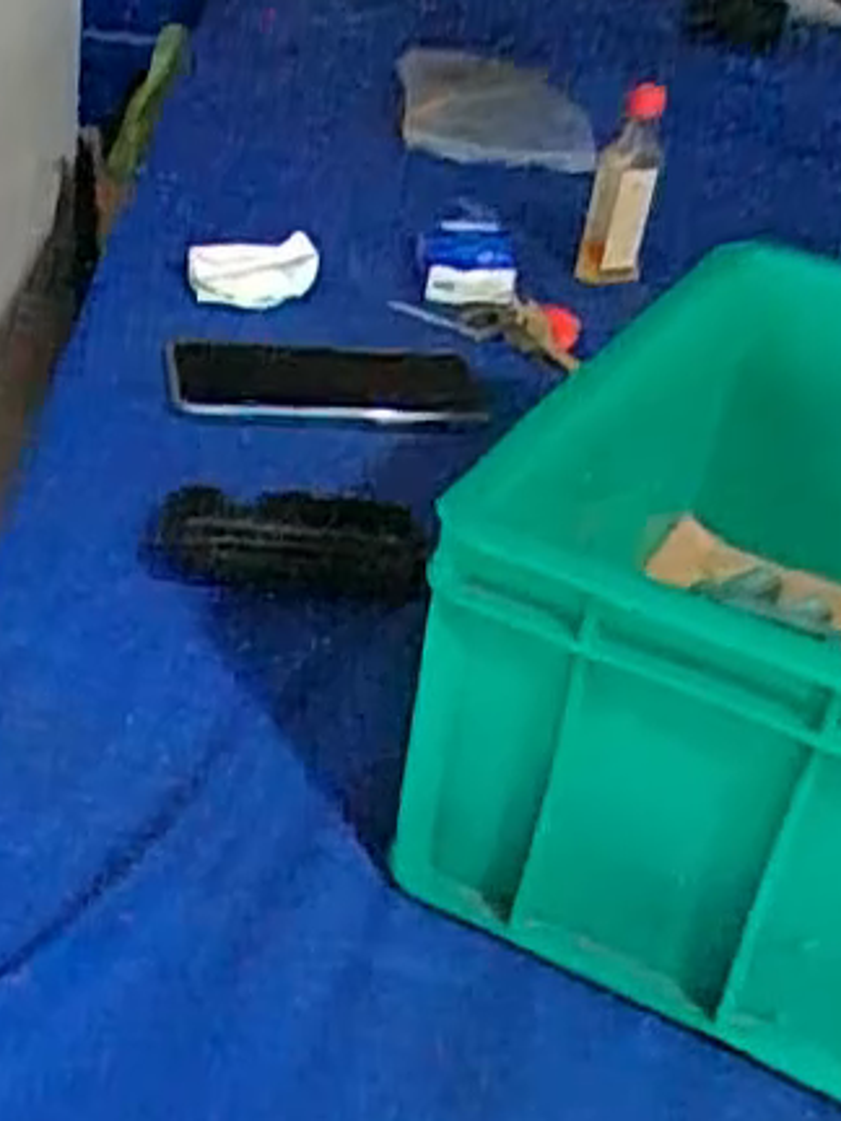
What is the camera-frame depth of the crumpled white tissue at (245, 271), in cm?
93.4
